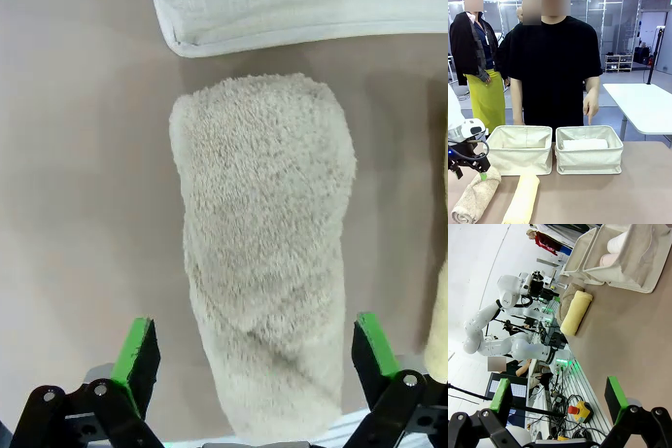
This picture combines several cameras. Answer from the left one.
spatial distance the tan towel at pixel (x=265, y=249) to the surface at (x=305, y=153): 4.4 cm
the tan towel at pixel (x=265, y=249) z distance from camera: 15.2 cm
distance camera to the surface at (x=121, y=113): 21.4 cm
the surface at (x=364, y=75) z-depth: 20.5 cm
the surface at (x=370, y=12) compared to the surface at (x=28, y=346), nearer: the surface at (x=370, y=12)
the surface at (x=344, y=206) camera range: 15.5 cm
